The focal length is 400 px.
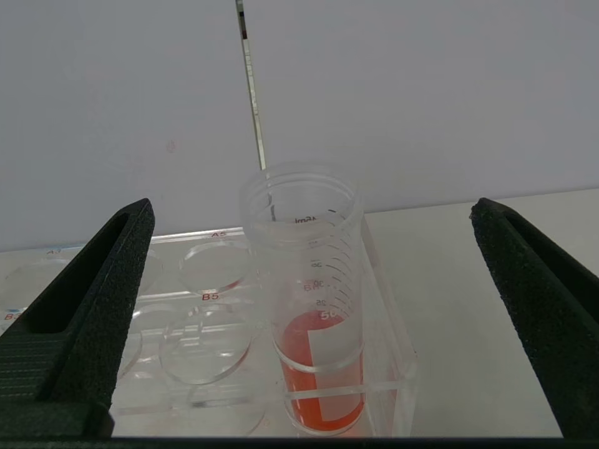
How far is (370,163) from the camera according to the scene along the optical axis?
28.7 centimetres

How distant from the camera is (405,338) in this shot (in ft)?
0.750

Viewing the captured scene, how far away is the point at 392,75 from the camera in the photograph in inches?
9.90

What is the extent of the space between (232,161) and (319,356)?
0.599ft

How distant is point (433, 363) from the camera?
21.4cm

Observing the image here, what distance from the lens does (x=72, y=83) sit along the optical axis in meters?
0.235

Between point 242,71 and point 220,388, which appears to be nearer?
point 220,388

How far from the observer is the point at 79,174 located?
27.1 cm

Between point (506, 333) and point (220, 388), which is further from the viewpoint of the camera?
point (506, 333)

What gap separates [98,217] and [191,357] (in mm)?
143

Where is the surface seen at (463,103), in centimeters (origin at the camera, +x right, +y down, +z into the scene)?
(10.8, -7.9, 26.8)

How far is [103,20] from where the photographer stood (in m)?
0.217

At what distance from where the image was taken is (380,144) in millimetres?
280

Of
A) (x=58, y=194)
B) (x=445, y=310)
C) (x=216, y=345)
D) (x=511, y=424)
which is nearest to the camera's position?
(x=511, y=424)

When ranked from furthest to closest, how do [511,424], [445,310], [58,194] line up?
[58,194] → [445,310] → [511,424]

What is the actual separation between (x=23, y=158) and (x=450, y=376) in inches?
11.58

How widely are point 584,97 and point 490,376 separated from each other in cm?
19.9

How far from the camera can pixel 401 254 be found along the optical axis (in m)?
0.285

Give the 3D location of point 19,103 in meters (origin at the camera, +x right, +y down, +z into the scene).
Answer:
(-0.174, -0.075, 0.239)

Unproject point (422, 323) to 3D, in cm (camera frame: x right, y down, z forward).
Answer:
(7.1, 5.7, 23.6)

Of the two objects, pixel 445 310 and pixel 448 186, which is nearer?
pixel 445 310

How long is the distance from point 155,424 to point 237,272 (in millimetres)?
99

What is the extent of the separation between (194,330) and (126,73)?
15.6 cm
